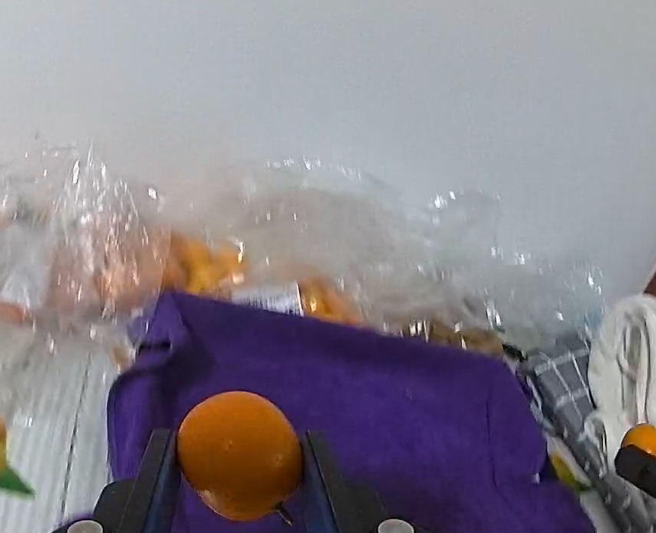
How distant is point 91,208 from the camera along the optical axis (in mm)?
316

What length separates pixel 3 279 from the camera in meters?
0.276

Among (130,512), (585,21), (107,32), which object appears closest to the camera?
(130,512)

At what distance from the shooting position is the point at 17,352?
0.901 feet

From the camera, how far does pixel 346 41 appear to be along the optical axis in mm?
390

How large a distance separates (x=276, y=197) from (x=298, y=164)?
0.133 ft

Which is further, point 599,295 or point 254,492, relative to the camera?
point 599,295

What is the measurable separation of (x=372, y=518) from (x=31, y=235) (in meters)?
0.313

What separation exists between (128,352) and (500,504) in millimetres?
307

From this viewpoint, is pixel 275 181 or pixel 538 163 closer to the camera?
pixel 275 181

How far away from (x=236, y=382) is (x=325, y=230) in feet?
0.503

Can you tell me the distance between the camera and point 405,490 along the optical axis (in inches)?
11.92

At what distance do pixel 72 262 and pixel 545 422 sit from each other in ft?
1.549

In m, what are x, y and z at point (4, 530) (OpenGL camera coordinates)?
(-0.168, -0.140, -0.176)

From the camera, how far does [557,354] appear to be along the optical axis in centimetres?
47.6

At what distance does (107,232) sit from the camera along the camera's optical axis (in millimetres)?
322

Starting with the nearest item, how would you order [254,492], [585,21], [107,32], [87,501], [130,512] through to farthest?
[130,512] < [254,492] < [87,501] < [107,32] < [585,21]

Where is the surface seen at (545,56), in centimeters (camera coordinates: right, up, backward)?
(24.0, 22.6, -42.9)

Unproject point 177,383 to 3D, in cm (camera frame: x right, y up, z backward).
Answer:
(-10.2, -7.9, -30.0)

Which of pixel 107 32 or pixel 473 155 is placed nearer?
pixel 107 32

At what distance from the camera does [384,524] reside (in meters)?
0.077

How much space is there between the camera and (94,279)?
1.014ft
